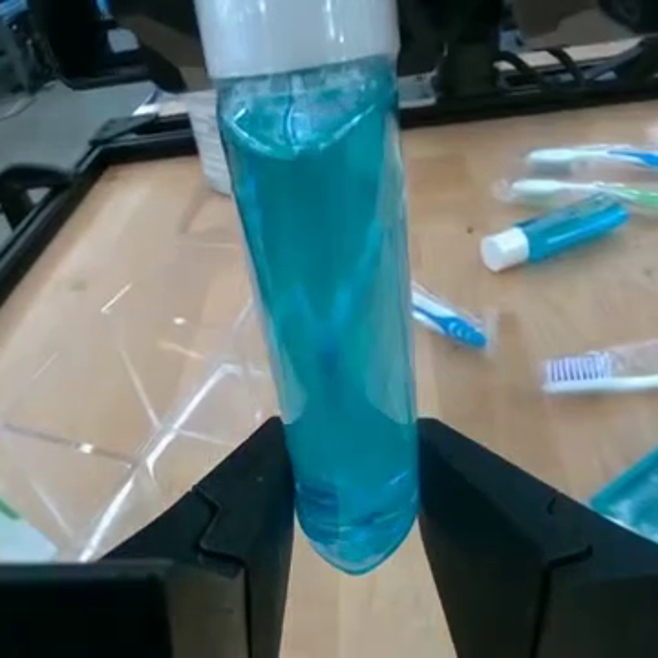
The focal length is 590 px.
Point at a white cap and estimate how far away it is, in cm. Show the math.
Location: (265, 37)
Endpoints: (201, 39), (397, 39)
Size in the image = 397 − 201 = 196 px
Actual size ≈ 2.3 cm
Distance from the camera = focal length × actual size ÷ size in the image = 590 × 2.3 ÷ 196 = 6.9 cm
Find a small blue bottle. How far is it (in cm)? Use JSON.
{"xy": [578, 222], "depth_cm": 35.9}
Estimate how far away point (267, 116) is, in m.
0.068
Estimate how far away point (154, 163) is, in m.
0.582
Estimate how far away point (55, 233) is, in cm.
49.8
